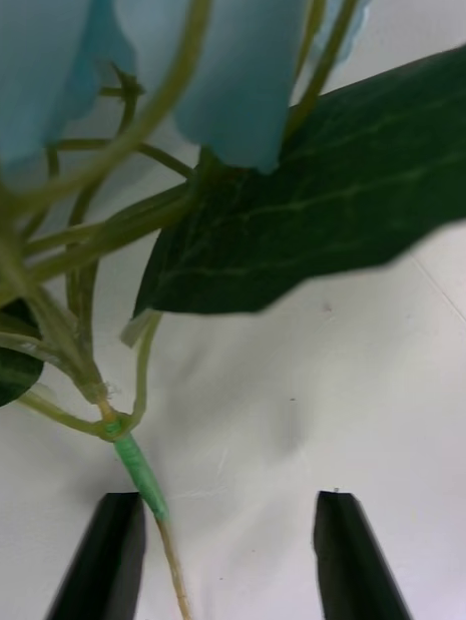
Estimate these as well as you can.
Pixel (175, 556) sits 11.7 centimetres from the camera.
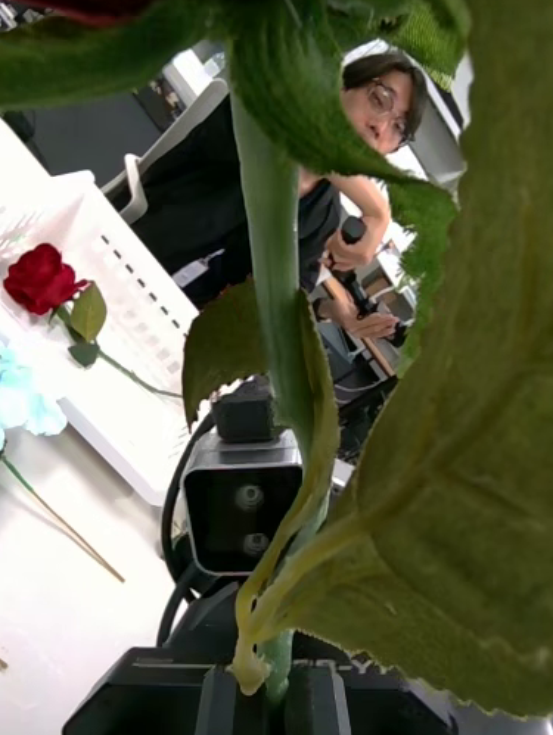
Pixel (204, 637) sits 19.6 centimetres from the camera.
